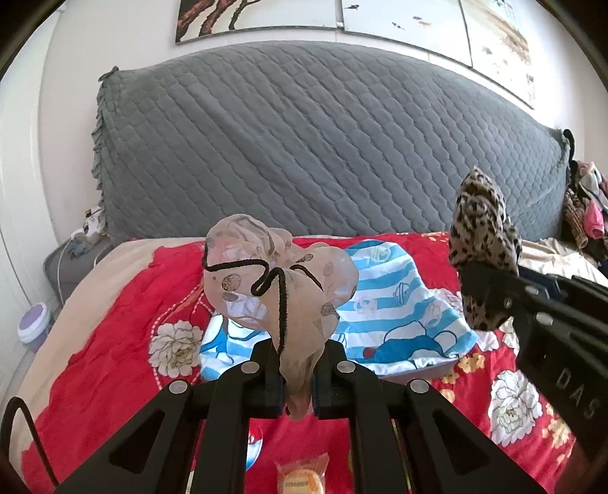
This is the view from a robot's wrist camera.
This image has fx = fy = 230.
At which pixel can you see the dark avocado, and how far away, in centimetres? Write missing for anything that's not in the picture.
missing
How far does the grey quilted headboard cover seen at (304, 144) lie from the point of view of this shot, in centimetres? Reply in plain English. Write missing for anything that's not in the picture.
It's 49.1 cm away.
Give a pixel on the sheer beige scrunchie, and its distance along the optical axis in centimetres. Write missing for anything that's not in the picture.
(281, 281), 9.2 cm
